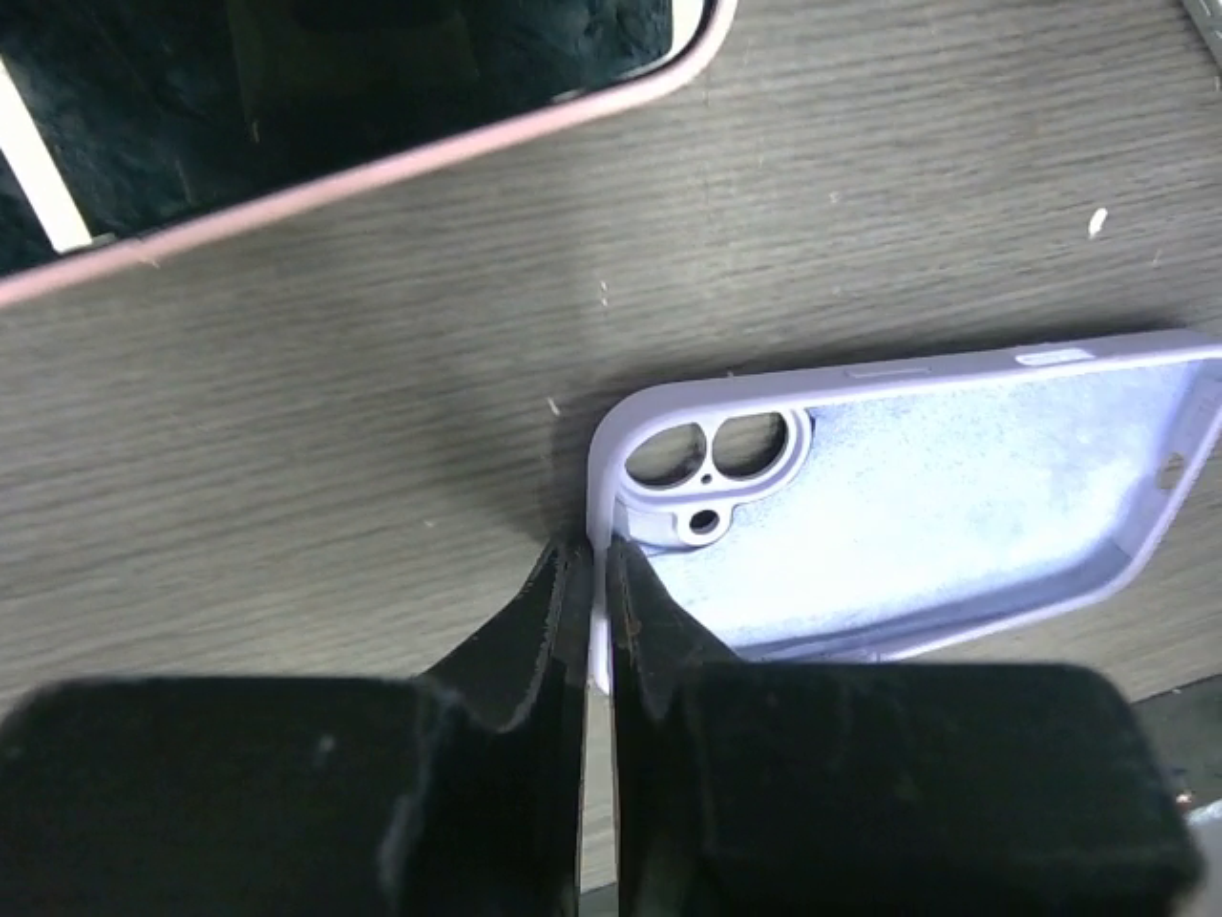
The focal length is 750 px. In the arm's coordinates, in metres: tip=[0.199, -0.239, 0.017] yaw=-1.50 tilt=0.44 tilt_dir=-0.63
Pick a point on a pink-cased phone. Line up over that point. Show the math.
Pink-cased phone: pixel (83, 266)
Spot straight below the gripper: (591, 544)
Gap right in the picture ~ -0.069 m
Gap up in the picture ~ 0.066 m
Picture right, in the arm's axes = (cos(yaw), sin(yaw)) = (cos(-1.50), sin(-1.50)) = (0.071, -0.997)
Picture up, in the arm's axes = (-sin(yaw), cos(yaw)) = (0.997, 0.071)
Move = gap right * picture right + gap up * picture up = -0.069 * (0.071, -0.997) + 0.066 * (0.997, 0.071) = (0.061, 0.073) m
Goal = tip + move = (0.199, -0.239) + (0.061, 0.073) = (0.260, -0.166) m
Distance to move = sqrt(0.061**2 + 0.073**2) = 0.095 m
Already lined up (within 0.02 m)? 0.095 >= 0.02, so no
